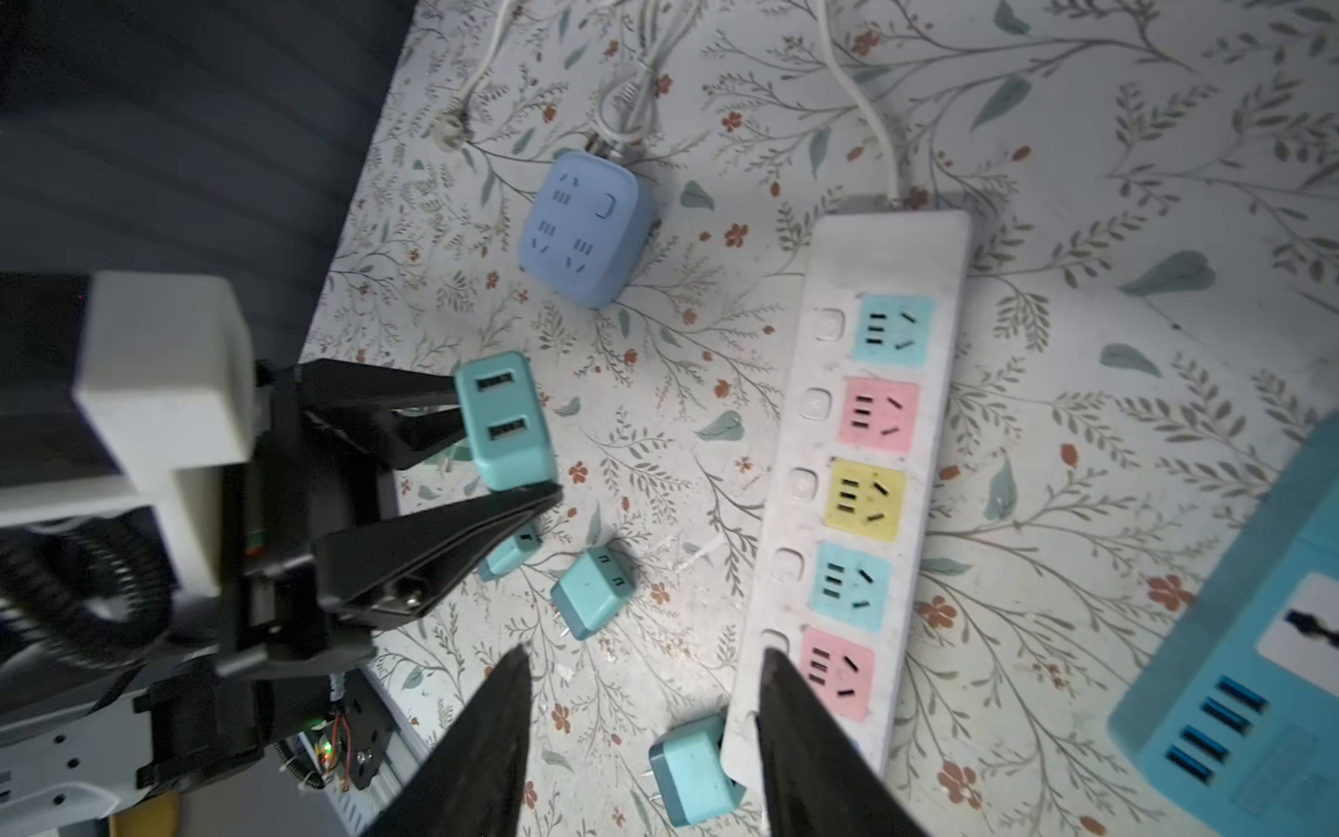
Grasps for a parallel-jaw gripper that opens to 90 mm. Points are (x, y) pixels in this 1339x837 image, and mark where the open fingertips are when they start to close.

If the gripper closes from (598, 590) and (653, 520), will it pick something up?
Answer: No

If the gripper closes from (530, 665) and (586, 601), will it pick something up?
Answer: No

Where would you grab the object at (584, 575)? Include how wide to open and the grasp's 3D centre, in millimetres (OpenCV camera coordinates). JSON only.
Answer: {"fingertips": [[567, 551], [627, 642]], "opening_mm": 76, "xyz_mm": [-36, 127, 340]}

